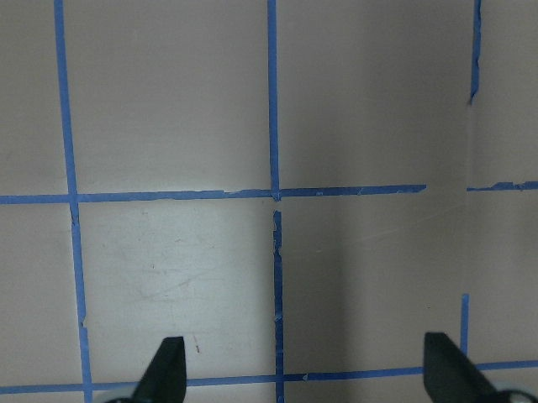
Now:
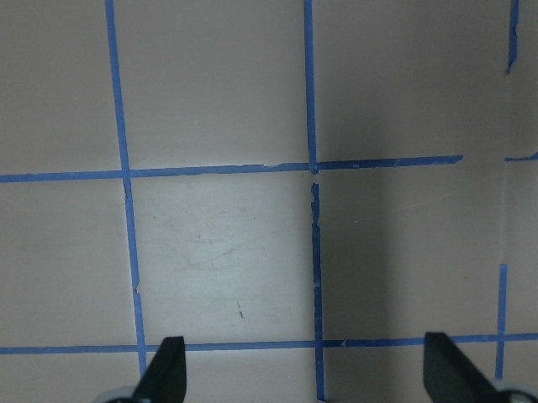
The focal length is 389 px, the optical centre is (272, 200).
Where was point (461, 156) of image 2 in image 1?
[425, 185]
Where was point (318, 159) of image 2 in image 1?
[280, 186]
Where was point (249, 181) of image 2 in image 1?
[207, 208]
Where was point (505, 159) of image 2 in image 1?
[467, 188]
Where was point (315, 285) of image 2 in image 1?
[276, 316]
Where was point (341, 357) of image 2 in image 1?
[303, 391]
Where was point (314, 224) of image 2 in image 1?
[276, 253]
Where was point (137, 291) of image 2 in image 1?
[83, 325]
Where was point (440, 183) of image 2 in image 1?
[403, 212]
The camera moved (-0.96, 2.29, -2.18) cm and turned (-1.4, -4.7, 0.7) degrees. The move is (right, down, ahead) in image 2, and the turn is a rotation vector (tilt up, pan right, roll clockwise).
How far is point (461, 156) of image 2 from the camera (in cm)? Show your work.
Match in image 1: (425, 185)
Lens distortion: small
Corrected for the turn = (425, 185) rotated by (1.4, 4.7, -0.7) degrees = (463, 173)
Shift in y = 173 − 156 = 17 px
Pixels from centre = 173 − 200 = -27 px
Depth = (focal length × move down − pixels from centre × move ahead) ÷ shift = (389 × 2.29 − (-27) × (-2.18)) ÷ 17 = (890.81 − 58.86) ÷ 17 = 831.95 ÷ 17 = 48.9 cm
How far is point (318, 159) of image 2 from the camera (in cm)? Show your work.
Match in image 1: (280, 186)
Lens distortion: small
Corrected for the turn = (280, 186) rotated by (1.4, 4.7, -0.7) degrees = (312, 176)
Shift in y = 176 − 159 = 17 px
Pixels from centre = 176 − 200 = -24 px
Depth = (focal length × move down − pixels from centre × move ahead) ÷ shift = (389 × 2.29 − (-24) × (-2.18)) ÷ 17 = (890.81 − 52.32) ÷ 17 = 838.49 ÷ 17 = 49.3 cm
